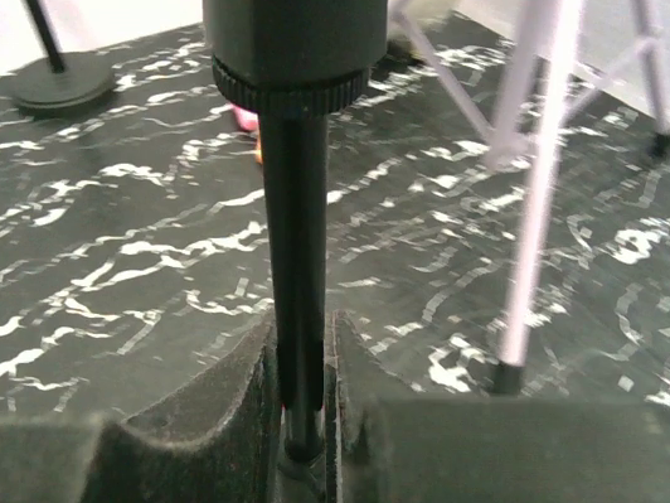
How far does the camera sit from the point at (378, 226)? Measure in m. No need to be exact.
0.45
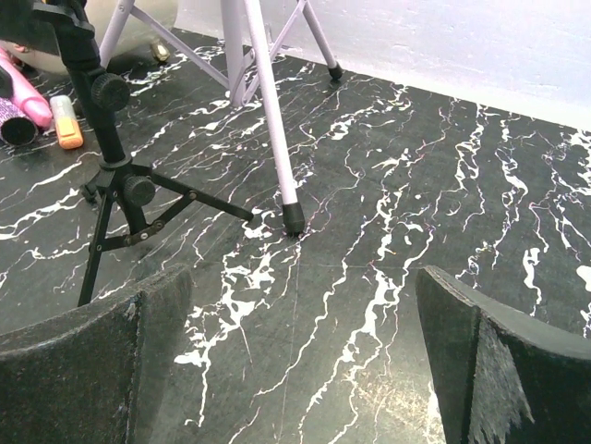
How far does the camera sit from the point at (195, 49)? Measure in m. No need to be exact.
0.69
